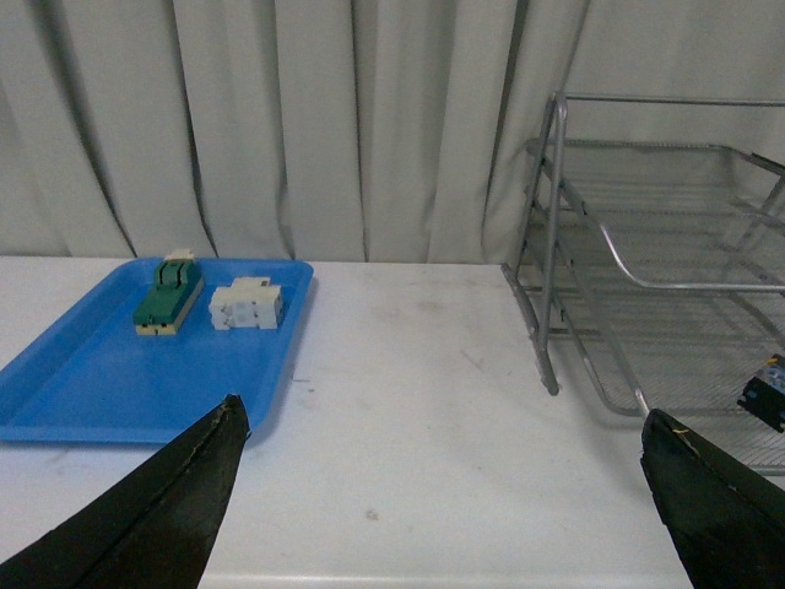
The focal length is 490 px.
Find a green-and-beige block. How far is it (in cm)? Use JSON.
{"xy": [167, 295], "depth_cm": 58.9}
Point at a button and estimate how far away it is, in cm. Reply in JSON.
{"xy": [768, 393], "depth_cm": 34.9}
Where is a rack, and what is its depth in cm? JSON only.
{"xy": [546, 246], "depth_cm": 51.0}
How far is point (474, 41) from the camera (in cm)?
55.5
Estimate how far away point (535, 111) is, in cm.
60.6
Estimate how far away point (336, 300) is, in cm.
65.7
